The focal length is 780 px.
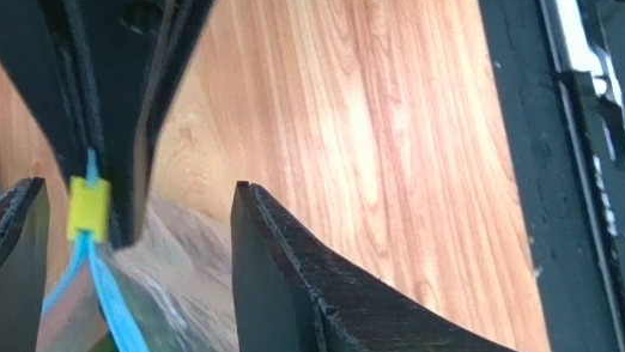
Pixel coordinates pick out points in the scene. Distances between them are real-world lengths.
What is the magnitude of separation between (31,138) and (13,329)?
0.358 metres

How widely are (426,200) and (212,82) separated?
0.133 meters

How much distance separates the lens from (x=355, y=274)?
0.107 meters

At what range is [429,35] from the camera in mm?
452

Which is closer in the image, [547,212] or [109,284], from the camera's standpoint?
[109,284]

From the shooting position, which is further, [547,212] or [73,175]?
[547,212]

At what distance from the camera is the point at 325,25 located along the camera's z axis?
1.478 feet

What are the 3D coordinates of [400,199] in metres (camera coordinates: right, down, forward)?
(0.044, 0.012, 0.439)

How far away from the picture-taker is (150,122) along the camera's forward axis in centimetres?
17.8

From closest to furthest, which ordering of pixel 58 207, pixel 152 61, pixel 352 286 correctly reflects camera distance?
1. pixel 352 286
2. pixel 152 61
3. pixel 58 207

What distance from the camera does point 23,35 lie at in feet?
0.473

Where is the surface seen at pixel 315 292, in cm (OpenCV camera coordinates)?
(0.0, 1.4, 9.7)

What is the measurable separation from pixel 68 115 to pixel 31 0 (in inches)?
1.30

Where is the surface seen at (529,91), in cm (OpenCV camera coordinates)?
(11.4, -4.7, 45.1)

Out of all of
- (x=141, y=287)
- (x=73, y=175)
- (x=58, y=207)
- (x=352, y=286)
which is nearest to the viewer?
(x=352, y=286)

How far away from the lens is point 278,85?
17.52 inches

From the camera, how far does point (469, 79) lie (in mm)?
449

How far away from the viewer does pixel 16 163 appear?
0.433 meters

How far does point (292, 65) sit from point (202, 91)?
53 mm

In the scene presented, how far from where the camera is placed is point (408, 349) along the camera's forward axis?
0.268 ft

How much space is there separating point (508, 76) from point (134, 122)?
1.063ft

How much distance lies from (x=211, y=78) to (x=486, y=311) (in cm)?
19.1

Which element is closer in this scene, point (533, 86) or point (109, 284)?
point (109, 284)
